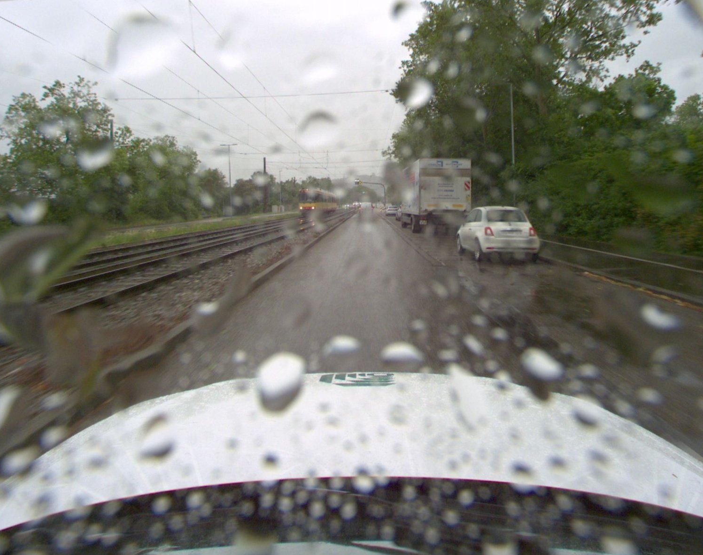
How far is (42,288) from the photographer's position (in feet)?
28.2

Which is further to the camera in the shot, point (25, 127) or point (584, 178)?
point (25, 127)

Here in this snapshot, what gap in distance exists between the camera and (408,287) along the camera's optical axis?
844 cm

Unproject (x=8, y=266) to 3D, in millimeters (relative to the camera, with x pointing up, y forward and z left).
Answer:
(338, 12328, 9219)

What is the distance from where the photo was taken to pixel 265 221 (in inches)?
1644

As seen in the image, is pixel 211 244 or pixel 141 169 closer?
pixel 211 244

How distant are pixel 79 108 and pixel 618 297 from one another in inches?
1826

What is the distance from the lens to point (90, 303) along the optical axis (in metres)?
6.73

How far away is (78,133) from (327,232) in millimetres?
28489

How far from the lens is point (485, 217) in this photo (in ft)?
40.5

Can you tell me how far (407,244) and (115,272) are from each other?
1492 centimetres

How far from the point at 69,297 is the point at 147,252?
6.92m

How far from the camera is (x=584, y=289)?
830cm

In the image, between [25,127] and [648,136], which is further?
[25,127]

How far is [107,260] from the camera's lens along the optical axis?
12381 millimetres

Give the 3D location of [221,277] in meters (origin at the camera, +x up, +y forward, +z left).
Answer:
(0.03, 9.18, 2.58)

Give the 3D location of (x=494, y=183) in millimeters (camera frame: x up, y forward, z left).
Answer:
(6403, 30632, -9794)

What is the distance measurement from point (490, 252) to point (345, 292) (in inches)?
227

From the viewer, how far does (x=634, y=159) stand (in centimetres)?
1521

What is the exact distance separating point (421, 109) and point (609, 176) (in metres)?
28.2

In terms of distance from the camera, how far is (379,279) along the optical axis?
30.5ft

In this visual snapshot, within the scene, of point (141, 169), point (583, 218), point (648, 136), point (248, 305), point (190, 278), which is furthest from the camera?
point (141, 169)

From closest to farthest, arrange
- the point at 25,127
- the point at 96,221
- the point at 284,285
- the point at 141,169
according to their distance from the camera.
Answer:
the point at 284,285
the point at 25,127
the point at 96,221
the point at 141,169
